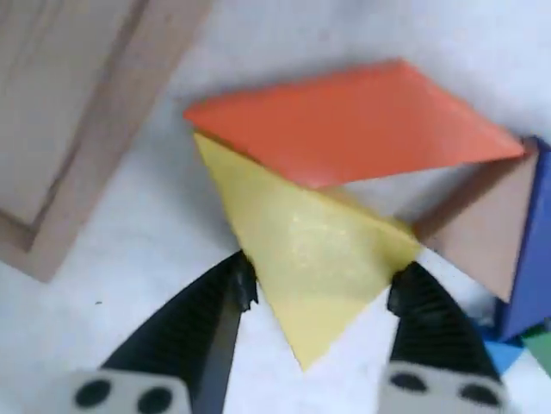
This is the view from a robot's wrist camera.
Does the camera see the yellow triangle at <310, 246> at a greater distance than the spot at pixel <345, 58>? Answer in JSON.

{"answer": true}

I'm wondering how far the orange parallelogram at <362, 121> is from the brown triangle at <473, 228>. [m] A rough figure will do. Answer in JSON.

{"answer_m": 0.04}

Please verify whether the lens is less than 0.2 meters from the orange parallelogram at <362, 121>. Answer in JSON.

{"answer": true}

Which is nearest the camera out of the spot at pixel <214, 93> and the spot at pixel <358, 287>? Answer in JSON.

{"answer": "spot at pixel <214, 93>"}

